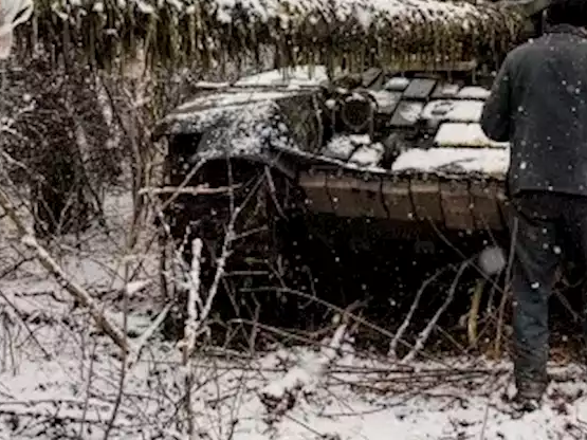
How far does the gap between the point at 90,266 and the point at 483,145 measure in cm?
329

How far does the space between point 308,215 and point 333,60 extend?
1047 millimetres

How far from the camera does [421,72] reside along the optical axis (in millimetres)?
7145

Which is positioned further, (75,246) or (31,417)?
(75,246)

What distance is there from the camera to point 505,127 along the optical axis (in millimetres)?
5229

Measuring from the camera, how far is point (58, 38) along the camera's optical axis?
156 inches

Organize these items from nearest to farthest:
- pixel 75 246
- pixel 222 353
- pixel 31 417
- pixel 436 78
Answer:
pixel 31 417 < pixel 222 353 < pixel 436 78 < pixel 75 246

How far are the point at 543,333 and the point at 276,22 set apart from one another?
5.82 feet

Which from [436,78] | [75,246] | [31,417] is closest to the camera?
[31,417]

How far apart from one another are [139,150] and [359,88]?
1.32 meters

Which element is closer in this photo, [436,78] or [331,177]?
[331,177]

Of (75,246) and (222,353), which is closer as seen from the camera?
(222,353)

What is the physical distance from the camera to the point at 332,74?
6.36m

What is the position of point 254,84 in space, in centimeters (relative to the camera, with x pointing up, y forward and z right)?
(80, 685, -23)

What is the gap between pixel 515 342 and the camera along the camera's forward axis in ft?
16.9

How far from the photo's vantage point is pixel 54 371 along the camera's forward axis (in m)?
5.64

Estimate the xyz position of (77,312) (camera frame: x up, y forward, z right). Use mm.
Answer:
(-510, 6480, -1194)

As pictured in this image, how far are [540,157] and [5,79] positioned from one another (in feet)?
14.1

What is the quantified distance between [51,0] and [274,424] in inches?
81.3

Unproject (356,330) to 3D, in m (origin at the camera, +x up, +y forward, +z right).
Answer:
(-0.58, 6.24, 0.33)

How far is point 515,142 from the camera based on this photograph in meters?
5.11

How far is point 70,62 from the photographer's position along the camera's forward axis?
418 cm

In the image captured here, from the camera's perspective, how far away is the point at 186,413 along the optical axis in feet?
13.1
